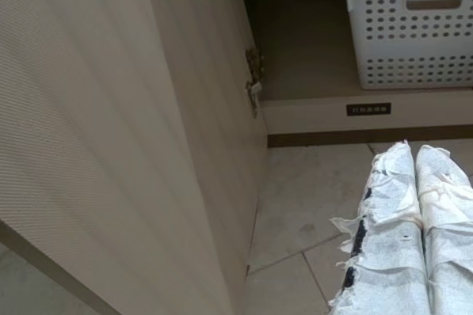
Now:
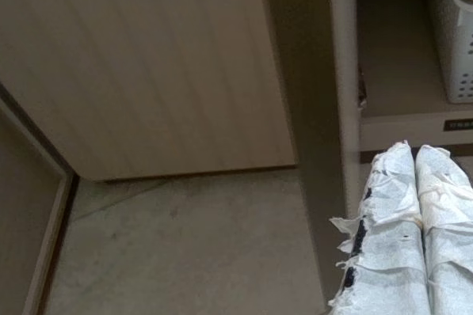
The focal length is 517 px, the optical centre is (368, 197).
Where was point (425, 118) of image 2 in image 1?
[326, 102]
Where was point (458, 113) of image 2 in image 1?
[359, 98]
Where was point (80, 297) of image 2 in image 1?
out of view
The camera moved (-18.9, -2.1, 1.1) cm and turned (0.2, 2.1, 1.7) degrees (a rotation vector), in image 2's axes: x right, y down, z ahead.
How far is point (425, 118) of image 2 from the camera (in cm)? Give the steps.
Same point in image 1: (326, 102)
Lens distortion: small
Corrected for the turn = (326, 102) rotated by (-0.2, -2.1, -1.7) degrees = (304, 105)
Disparity in x = 304 - 425 = -121 px
Pixels from centre = 304 - 368 = -64 px
Depth = (focal length * move right - pixels from centre * move ahead) / disparity = (517 * (-18.9) - (-64) * 1.1) / (-121) = (-9771.3 - (-70.4)) / (-121) = -9700.9 / (-121) = 80.2 cm
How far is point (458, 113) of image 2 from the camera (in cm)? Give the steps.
Same point in image 1: (359, 98)
Lens distortion: small
Corrected for the turn = (359, 98) rotated by (-0.2, -2.1, -1.7) degrees = (337, 100)
Disparity in x = 337 - 458 = -121 px
Pixels from centre = 337 - 368 = -31 px
Depth = (focal length * move right - pixels from centre * move ahead) / disparity = (517 * (-18.9) - (-31) * 1.1) / (-121) = (-9771.3 - (-34.1)) / (-121) = -9737.2 / (-121) = 80.5 cm
